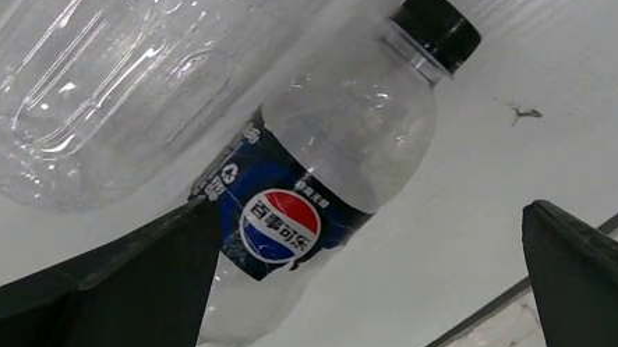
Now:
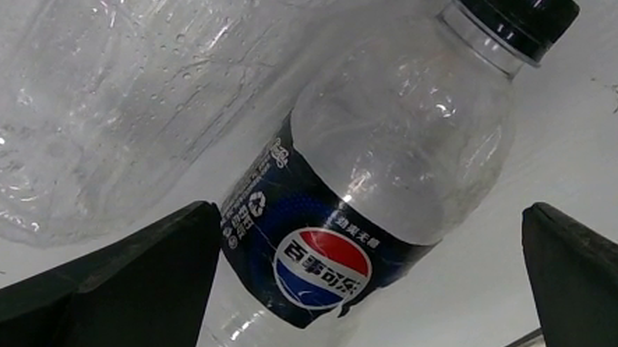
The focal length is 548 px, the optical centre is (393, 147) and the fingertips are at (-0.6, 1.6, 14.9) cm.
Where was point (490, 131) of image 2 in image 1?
[416, 121]
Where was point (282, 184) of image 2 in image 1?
[253, 155]
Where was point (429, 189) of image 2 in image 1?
[370, 160]
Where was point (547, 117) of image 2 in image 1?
[461, 128]
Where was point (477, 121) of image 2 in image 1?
[408, 112]
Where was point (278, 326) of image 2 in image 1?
[238, 279]
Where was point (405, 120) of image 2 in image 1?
[354, 105]
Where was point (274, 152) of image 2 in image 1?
[246, 133]
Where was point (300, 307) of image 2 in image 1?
[259, 259]
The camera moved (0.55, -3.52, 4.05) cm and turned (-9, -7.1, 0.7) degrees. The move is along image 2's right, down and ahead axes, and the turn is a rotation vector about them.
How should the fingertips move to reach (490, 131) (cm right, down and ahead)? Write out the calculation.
Same point in image 1: (416, 121)
Lens distortion: small
With the camera's turn undone = (416, 121) rotated by (9, 7.1, -0.7) degrees = (485, 32)
Disparity in y = 32 - 131 = -99 px
Pixels from centre = 32 - 147 = -115 px
Depth = (focal length · move down - pixels from centre · move ahead) / disparity = (548 · (-3.52) - (-115) · 4.05) / (-99) = (-1928.96 - (-465.75)) / (-99) = -1463.21 / (-99) = 14.8 cm
Right of the camera = (x - centre x) · depth / focal length = (490 - 393) · 14.8 / 548 = 2.6 cm
Down from the camera = (y - centre y) · depth / focal length = (131 - 147) · 14.8 / 548 = -0.4 cm
Offset = (right, down, depth) - fingertips = (2.6, -0.4, 14.8) - (-0.6, 1.6, 14.9) = (3.2, -2.0, -0.1) cm
If I closed now, would that point be between the fingertips? maybe
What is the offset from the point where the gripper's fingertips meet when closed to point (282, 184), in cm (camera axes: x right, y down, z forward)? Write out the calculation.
Same point in image 1: (253, 155)
Lens distortion: small
With the camera's turn undone = (253, 155) rotated by (9, 7.1, -0.7) degrees = (322, 70)
Disparity in y = 70 - 184 = -114 px
Pixels from centre = 70 - 147 = -77 px
Depth = (focal length · move down - pixels from centre · move ahead) / disparity = (548 · (-3.52) - (-77) · 4.05) / (-114) = (-1928.96 - (-311.85)) / (-114) = -1617.11 / (-114) = 14.2 cm
Right of the camera = (x - centre x) · depth / focal length = (282 - 393) · 14.2 / 548 = -2.9 cm
Down from the camera = (y - centre y) · depth / focal length = (184 - 147) · 14.2 / 548 = 1.0 cm
Offset = (right, down, depth) - fingertips = (-2.9, 1.0, 14.2) - (-0.6, 1.6, 14.9) = (-2.3, -0.6, -0.7) cm
If I closed now, would that point be between the fingertips? maybe
